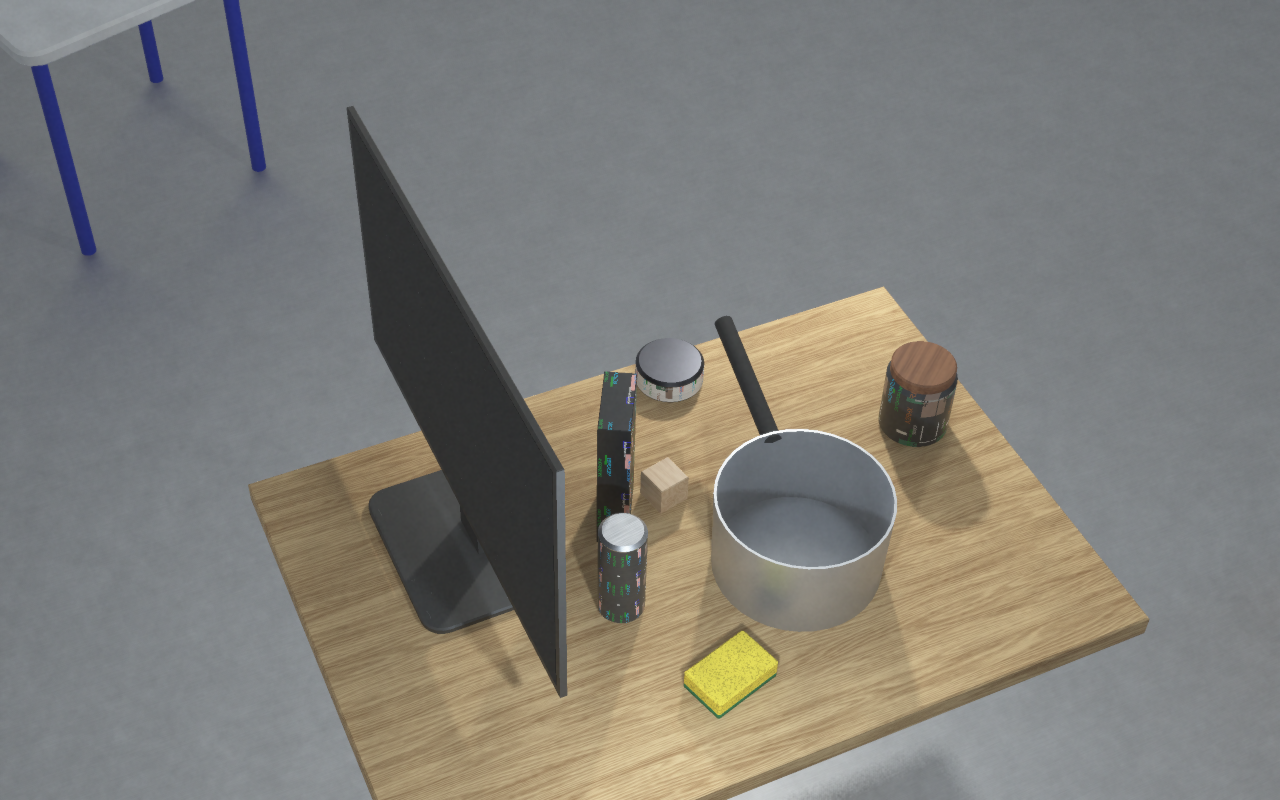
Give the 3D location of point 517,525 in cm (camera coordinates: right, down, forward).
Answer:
(-12.0, 12.3, 175.1)

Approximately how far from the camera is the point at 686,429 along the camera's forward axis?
216.8 cm

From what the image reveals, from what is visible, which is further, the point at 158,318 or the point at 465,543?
the point at 158,318

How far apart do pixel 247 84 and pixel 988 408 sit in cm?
150.7

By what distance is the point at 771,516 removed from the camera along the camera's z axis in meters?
2.071

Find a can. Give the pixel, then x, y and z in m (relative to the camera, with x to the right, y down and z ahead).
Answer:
(622,567), at (-0.018, 0.177, 1.889)

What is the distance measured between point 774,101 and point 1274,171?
1.021 meters

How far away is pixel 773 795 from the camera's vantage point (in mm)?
2595

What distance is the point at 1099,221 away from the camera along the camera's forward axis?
3.490m

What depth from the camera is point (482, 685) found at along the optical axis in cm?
190.6

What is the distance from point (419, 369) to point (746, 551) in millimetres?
409

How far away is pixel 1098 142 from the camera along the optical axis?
3660 mm

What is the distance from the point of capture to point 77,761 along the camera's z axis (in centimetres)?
260.7

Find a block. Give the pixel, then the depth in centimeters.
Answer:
(664,485), 205.3 centimeters

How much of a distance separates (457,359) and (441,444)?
21.9 centimetres

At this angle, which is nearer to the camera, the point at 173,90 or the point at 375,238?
the point at 375,238

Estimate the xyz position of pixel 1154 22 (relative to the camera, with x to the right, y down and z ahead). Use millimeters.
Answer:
(1140, -836, 3959)

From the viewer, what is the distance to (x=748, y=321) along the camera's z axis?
327.4cm

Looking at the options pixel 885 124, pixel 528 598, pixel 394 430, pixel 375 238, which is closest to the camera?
pixel 528 598
